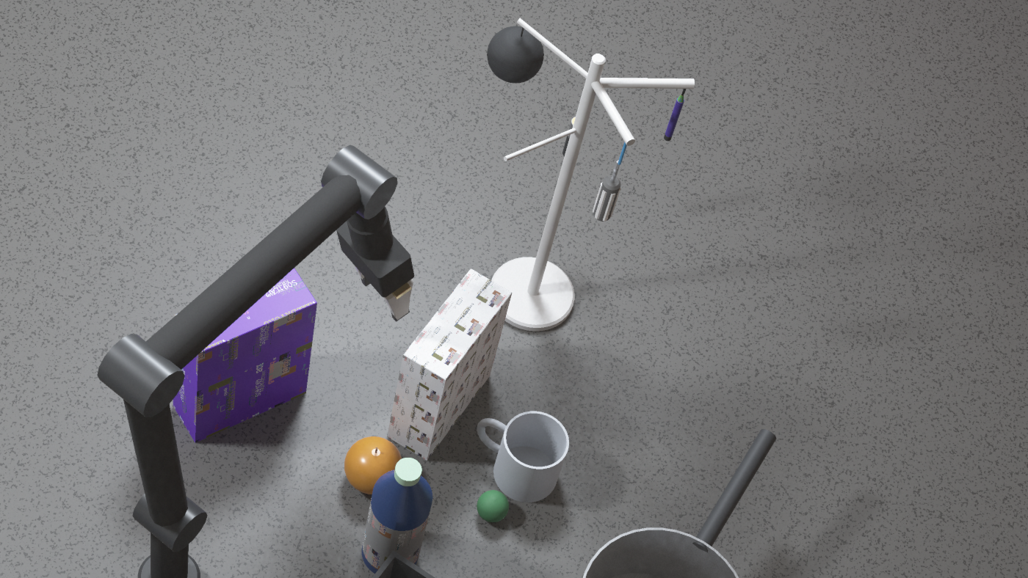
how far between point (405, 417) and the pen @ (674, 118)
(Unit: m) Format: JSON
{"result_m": 0.49}
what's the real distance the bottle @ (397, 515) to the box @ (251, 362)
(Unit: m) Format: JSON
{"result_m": 0.27}
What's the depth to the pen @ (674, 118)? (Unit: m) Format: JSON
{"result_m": 2.33}
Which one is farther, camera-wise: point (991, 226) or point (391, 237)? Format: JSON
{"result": "point (991, 226)"}
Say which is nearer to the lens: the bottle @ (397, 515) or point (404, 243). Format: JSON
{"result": "bottle @ (397, 515)"}
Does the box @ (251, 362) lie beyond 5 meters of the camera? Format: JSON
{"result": false}
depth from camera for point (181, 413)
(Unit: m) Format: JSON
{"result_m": 2.43}
